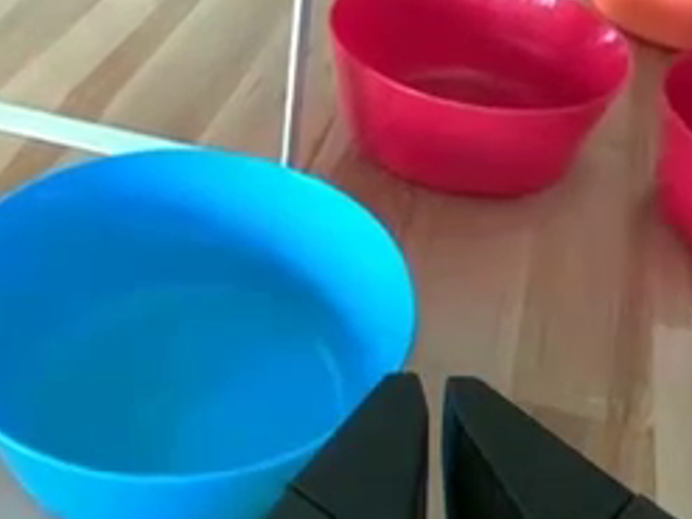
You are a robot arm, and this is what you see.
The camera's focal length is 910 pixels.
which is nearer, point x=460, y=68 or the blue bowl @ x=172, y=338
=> the blue bowl @ x=172, y=338
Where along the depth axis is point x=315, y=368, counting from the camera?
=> about 26.4 cm
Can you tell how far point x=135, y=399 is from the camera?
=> about 25.2 cm
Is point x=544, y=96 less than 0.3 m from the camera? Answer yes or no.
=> no
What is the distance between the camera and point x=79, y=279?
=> about 26.6 cm
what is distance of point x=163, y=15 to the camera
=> about 43.3 cm
